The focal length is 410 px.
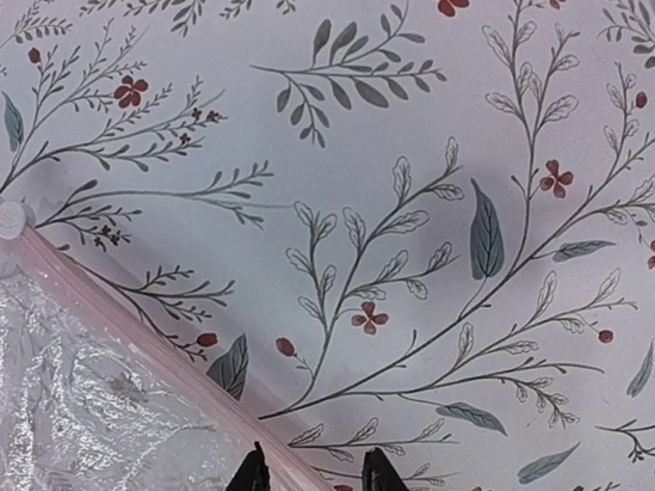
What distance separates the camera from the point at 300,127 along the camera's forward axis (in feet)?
0.453

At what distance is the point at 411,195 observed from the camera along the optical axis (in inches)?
5.45

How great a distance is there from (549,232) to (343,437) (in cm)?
11.2

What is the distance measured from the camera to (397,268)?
0.142 meters

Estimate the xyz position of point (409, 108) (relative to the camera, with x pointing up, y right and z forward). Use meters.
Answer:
(0.048, 0.029, 0.135)

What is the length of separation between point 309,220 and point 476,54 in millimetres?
87

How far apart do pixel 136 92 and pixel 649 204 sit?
0.696 ft

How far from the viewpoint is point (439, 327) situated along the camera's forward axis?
14.3 centimetres

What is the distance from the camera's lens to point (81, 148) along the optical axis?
0.472 feet

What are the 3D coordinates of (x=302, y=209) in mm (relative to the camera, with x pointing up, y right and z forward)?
(12, -9, 141)

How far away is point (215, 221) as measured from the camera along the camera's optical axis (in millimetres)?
144

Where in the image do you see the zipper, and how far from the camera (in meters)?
[140,337], 0.151 meters

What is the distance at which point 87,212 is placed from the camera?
147 millimetres

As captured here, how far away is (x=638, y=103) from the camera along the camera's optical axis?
127 millimetres

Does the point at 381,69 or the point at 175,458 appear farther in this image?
the point at 175,458

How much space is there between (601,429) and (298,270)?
0.155m

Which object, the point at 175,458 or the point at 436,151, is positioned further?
the point at 175,458
